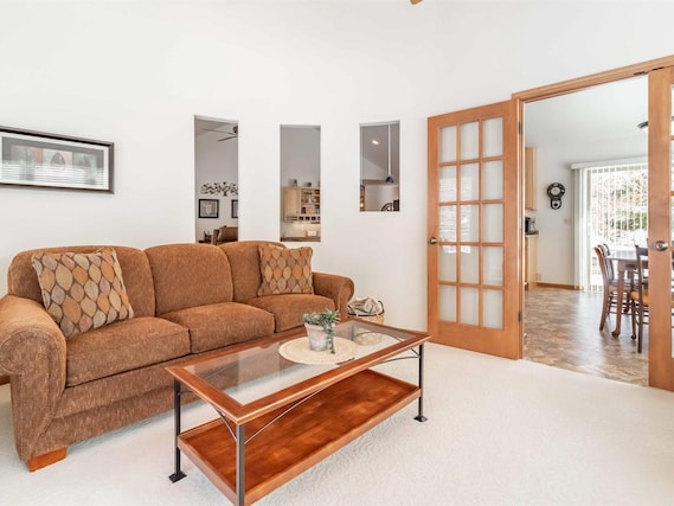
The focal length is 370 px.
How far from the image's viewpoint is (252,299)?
119 inches

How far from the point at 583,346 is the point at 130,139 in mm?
4313

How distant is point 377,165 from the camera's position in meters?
6.74

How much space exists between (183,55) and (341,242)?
2.26 meters

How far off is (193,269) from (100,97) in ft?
5.06

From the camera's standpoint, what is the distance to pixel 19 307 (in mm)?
1844

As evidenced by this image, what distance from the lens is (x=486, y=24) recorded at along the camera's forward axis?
3.19 m

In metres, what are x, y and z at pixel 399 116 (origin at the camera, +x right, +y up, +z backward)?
(0.63, 1.36, -3.73)

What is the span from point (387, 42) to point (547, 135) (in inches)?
153

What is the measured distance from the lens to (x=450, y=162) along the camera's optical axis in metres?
3.37

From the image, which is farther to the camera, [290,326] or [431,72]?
[431,72]

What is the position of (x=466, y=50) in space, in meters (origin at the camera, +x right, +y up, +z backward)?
(1.15, 1.80, -3.31)

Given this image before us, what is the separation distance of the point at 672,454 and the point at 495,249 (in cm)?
176

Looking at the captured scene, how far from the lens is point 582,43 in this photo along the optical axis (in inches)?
106

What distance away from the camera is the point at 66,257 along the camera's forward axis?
2.13 m

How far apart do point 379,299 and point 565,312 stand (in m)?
2.66

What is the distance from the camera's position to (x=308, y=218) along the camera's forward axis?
23.3 ft

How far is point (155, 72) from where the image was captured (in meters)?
3.18

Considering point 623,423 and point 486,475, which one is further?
point 623,423

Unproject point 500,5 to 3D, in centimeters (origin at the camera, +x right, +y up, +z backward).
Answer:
(137, 207, -311)

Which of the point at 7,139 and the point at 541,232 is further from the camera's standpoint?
the point at 541,232

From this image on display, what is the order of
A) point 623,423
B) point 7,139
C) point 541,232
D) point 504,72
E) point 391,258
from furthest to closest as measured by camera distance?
point 541,232 → point 391,258 → point 504,72 → point 7,139 → point 623,423

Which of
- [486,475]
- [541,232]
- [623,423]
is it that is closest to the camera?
[486,475]
